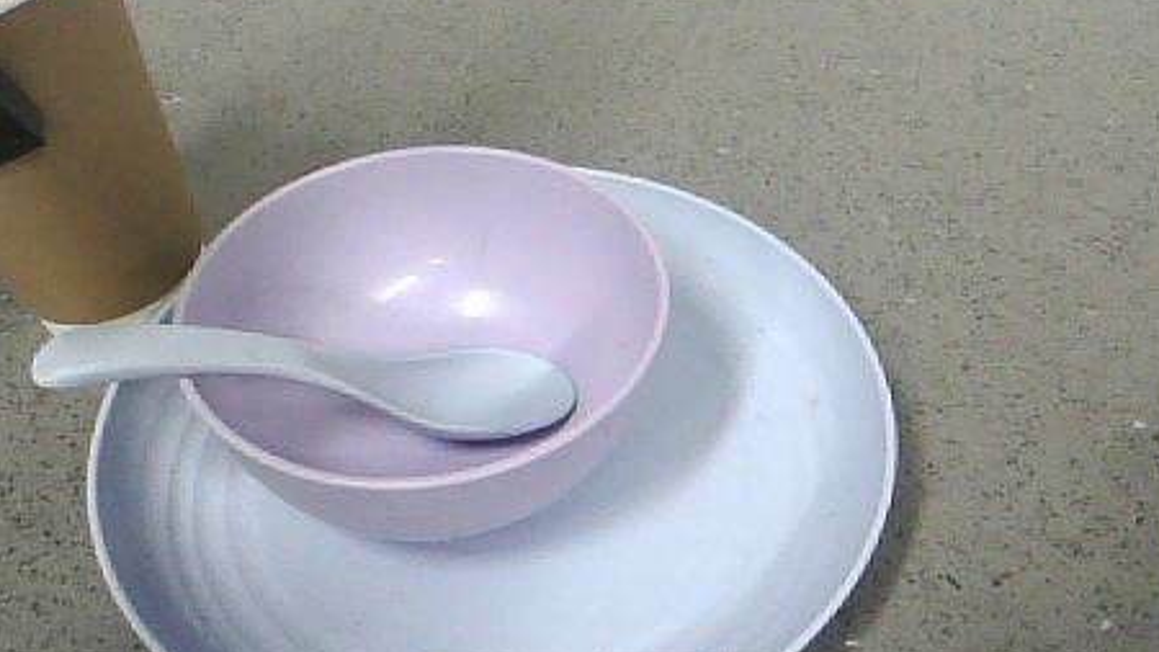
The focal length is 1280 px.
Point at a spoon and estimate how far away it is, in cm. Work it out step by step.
Position in the image: (482, 390)
Endpoints: (35, 361), (574, 401)
Span in pixels = √((574 - 35)² + (401 - 361)²) = 540 px
Physical span ≈ 14.8 cm
Depth = focal length · physical span / span in pixels = 1280 · 14.8 / 540 = 35.1 cm
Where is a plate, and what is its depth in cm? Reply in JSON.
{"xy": [730, 524], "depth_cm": 35.9}
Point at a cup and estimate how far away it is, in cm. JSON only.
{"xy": [88, 222], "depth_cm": 36.9}
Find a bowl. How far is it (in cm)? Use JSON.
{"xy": [413, 248], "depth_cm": 40.1}
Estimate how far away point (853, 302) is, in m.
0.427
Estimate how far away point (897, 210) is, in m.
0.459
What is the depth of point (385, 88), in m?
0.523
